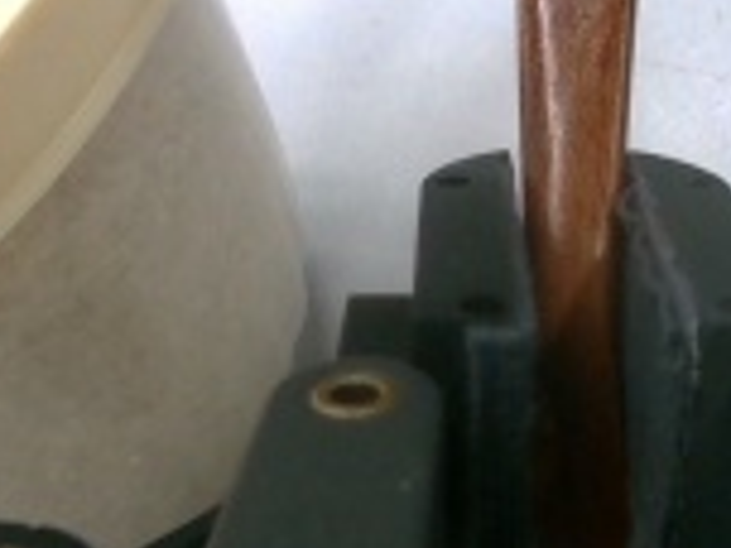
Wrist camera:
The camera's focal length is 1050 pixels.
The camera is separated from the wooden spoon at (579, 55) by 9.6 centimetres.
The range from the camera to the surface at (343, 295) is 26.7 centimetres.
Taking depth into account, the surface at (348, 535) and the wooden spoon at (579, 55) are 5.2 centimetres apart.
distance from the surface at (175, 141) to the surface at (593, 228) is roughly 9.1 centimetres
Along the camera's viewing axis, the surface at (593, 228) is 10.1 centimetres out.
